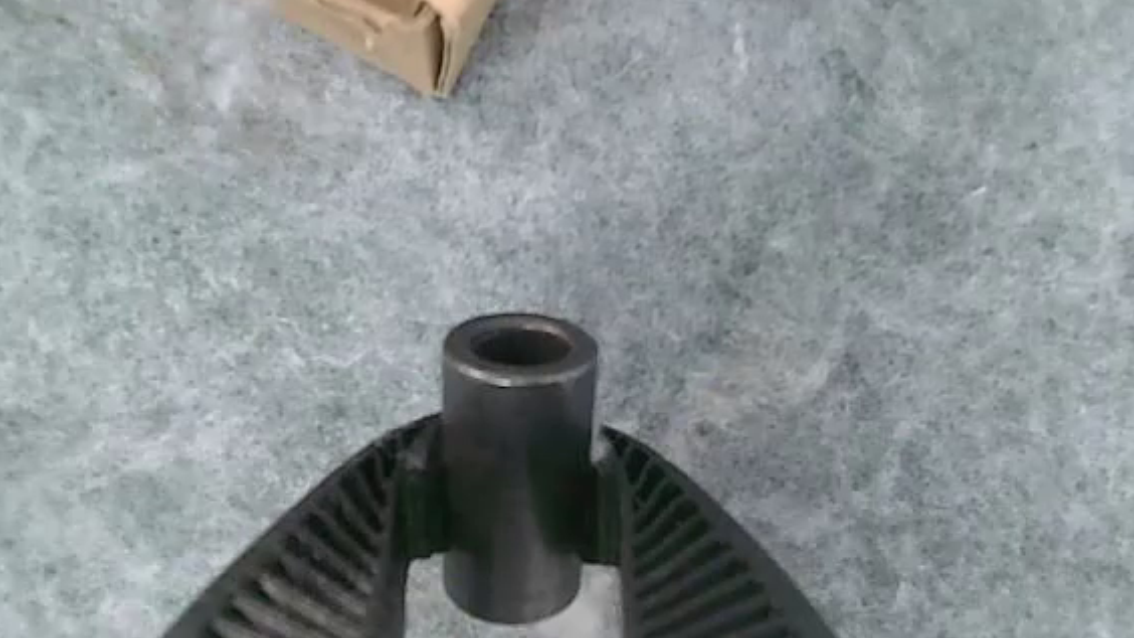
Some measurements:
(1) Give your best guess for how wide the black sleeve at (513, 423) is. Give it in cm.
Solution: 2.0 cm
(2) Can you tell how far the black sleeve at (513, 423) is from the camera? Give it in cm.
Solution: 11.0 cm
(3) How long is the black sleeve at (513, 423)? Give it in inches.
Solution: 1.6 in
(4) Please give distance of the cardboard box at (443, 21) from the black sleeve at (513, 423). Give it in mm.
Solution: 51 mm
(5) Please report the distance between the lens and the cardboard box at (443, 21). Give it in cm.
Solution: 11.3 cm
